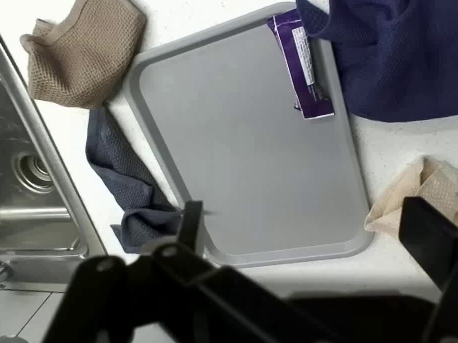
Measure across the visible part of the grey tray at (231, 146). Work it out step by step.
Physical size: about 30.2 cm
Edge pixels: (163, 171), (348, 120)
Size in the image = sqrt((348 - 163)^2 + (171 - 120)^2) = 192 px
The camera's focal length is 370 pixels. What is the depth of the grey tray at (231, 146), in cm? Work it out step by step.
Depth = focal length * physical size / size in the image = 370 * 30.2 / 192 = 58.2 cm
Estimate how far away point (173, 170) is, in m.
0.614
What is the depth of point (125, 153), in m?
0.605
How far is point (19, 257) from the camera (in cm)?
84.9
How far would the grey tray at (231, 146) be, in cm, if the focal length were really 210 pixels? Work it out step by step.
Depth = focal length * physical size / size in the image = 210 * 30.2 / 192 = 33.0 cm
